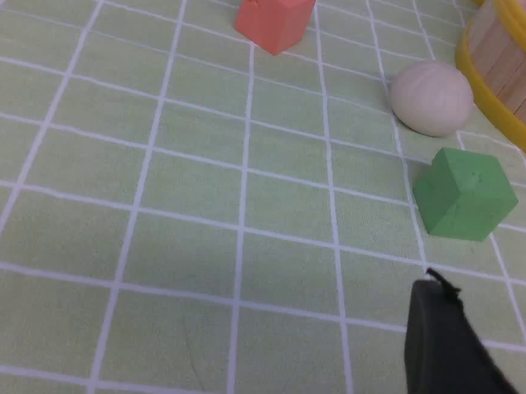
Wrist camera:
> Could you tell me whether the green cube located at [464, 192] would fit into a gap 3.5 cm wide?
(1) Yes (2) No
2
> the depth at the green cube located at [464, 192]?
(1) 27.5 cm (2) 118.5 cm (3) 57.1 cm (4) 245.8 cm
1
